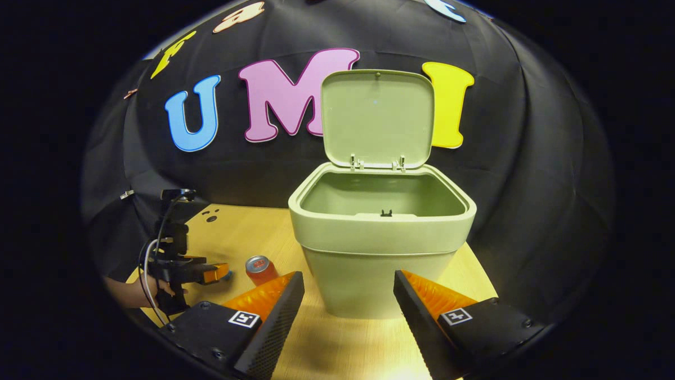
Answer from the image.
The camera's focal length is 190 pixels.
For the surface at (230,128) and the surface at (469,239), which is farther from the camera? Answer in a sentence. In this photo, of the surface at (230,128) and the surface at (469,239), the more distant one is the surface at (469,239).
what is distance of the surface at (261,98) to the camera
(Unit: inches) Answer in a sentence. By my estimate, the surface at (261,98) is 17.2 in from the camera.
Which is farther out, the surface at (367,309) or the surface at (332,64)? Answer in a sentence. Depth comparison of the surface at (367,309) and the surface at (332,64): the farther is the surface at (332,64).
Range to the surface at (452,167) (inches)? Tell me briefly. The scene depth at the surface at (452,167) is 20.0 in.
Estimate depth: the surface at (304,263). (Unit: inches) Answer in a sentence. From the viewpoint of this photo, the surface at (304,263) is 18.0 in away.
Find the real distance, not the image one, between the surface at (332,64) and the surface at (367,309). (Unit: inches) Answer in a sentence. A straight line from the surface at (332,64) to the surface at (367,309) would be 24.9 in long.
